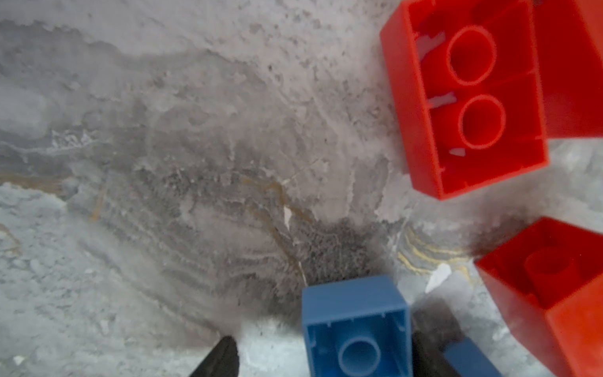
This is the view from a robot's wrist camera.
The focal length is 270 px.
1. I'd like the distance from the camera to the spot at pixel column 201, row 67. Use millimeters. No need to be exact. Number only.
88
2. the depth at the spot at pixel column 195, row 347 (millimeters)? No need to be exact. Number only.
103
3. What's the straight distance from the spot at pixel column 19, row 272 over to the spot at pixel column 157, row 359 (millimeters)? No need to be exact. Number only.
55
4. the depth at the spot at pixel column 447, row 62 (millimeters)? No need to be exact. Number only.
66
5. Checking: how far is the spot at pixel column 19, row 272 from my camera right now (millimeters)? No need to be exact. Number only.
98
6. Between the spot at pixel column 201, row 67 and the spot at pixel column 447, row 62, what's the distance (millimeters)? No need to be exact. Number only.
72
